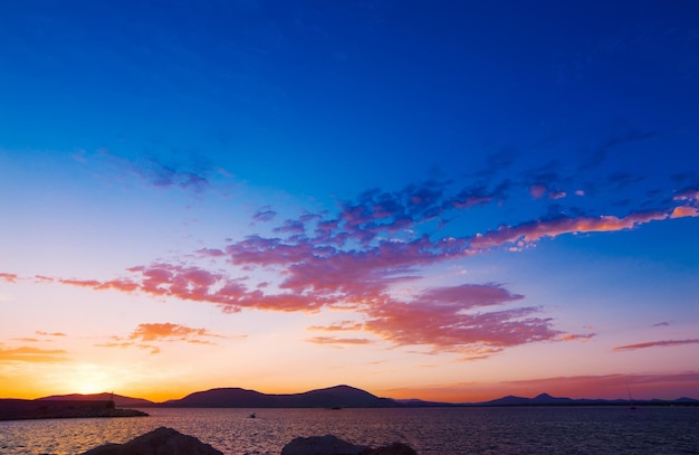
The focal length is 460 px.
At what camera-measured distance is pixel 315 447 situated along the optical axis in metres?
33.6

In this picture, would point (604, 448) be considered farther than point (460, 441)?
No

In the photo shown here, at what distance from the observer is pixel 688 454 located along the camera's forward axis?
58.4 meters

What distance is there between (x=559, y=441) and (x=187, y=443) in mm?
69818

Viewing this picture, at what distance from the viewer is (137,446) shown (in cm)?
3012

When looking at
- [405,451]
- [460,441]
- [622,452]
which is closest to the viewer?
[405,451]

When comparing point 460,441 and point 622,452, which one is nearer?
point 622,452

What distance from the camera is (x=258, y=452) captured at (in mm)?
63781

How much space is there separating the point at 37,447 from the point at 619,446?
88.5 metres

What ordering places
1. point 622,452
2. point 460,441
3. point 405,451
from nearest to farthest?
point 405,451 → point 622,452 → point 460,441

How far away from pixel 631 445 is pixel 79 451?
81596 mm

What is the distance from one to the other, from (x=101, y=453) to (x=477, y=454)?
152 ft

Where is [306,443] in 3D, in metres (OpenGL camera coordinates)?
(-3.22, -16.14, -34.47)

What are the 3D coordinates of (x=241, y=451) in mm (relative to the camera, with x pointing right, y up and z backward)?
(-15308, -31727, -65375)

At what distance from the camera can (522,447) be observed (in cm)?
6669

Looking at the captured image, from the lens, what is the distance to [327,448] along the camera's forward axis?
33.3 metres

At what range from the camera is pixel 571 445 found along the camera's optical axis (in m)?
70.8

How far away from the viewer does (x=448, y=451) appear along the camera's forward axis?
6266cm

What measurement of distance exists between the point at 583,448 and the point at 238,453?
48.9 metres

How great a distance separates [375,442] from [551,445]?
1109 inches

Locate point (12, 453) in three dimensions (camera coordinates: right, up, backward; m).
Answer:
(-47.28, -31.68, -64.62)

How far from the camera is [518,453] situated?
59.8 m

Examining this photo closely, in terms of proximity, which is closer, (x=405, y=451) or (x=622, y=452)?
(x=405, y=451)
